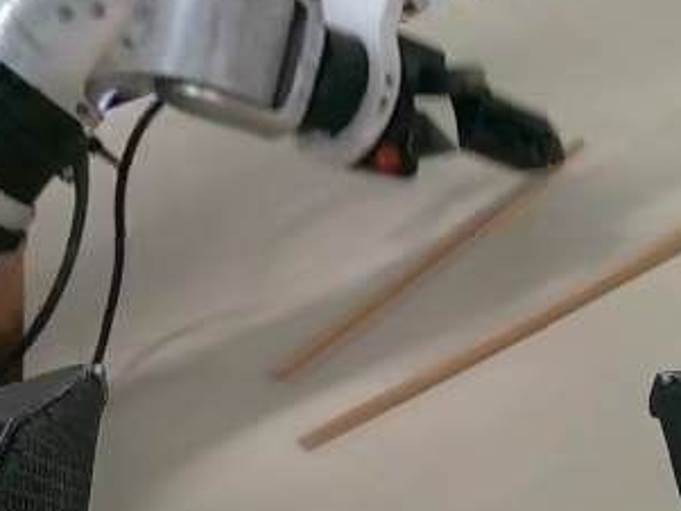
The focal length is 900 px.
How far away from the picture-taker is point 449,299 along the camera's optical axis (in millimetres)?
420

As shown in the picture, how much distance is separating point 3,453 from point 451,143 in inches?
16.58

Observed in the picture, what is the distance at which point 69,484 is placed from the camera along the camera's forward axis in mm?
82

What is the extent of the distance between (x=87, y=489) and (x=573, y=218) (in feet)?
1.290

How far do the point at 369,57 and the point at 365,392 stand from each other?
14.7 cm

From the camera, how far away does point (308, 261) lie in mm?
467

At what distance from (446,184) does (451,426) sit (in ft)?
0.592

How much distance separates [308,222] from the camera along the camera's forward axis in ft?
1.621

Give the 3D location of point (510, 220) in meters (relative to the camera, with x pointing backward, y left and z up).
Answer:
(-0.462, -0.084, 0.017)

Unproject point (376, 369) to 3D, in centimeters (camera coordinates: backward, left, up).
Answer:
(-39.1, -1.5, -5.0)

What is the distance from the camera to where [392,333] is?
0.408 metres

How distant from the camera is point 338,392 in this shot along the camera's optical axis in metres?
0.383

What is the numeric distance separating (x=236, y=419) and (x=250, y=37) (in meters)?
0.161

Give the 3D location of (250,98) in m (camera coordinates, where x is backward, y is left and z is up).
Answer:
(-0.377, 0.038, 0.065)

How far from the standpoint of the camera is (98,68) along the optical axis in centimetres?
36.2

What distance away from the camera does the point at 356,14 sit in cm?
41.2

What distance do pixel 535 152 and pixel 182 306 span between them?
0.641 ft

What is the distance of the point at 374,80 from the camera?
0.403 m
